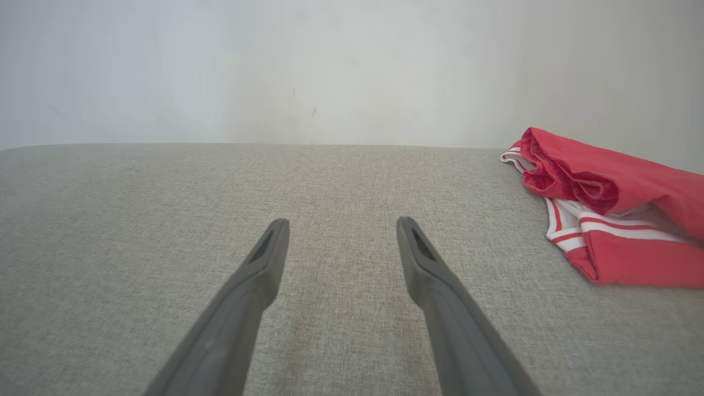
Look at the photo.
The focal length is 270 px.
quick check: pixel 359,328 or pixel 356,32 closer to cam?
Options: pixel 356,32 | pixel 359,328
pixel 359,328
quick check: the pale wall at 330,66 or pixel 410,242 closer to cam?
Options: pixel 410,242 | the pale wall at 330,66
pixel 410,242
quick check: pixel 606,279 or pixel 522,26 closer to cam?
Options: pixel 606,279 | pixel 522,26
pixel 606,279
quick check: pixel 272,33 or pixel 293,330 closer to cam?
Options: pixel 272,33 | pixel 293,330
pixel 293,330
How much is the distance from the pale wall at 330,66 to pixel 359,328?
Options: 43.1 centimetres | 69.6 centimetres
43.1 centimetres
